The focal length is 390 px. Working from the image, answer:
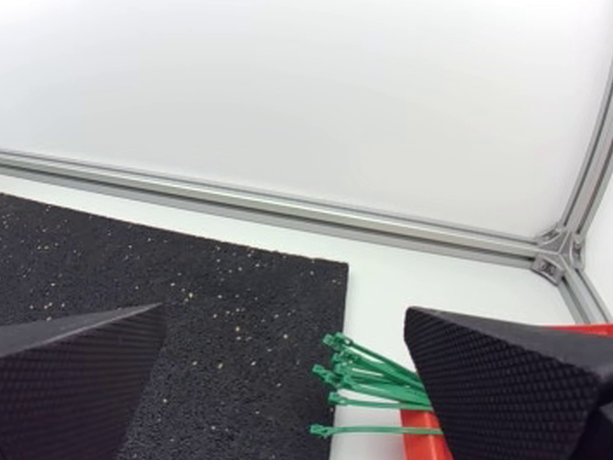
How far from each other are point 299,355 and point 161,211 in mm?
340

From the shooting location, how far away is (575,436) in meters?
0.04

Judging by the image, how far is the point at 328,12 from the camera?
1.531 feet

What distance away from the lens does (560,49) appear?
43.6cm

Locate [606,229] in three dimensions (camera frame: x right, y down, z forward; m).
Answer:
(0.460, 0.004, 0.472)

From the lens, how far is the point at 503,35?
0.45 meters

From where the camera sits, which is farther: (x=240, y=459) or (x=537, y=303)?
(x=537, y=303)

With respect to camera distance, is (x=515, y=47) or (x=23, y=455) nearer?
(x=23, y=455)

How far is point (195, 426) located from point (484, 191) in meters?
0.51

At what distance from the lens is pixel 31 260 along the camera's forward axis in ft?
1.37

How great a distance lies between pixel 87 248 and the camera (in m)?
0.46

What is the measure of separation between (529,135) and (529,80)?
85 mm

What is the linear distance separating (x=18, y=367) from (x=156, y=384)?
310 mm

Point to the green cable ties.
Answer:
[366,389]

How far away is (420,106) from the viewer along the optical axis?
519mm

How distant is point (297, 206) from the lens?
581mm

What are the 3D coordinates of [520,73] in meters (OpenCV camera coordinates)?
(0.308, -0.218, 0.468)

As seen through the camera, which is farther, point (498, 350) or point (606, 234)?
point (606, 234)
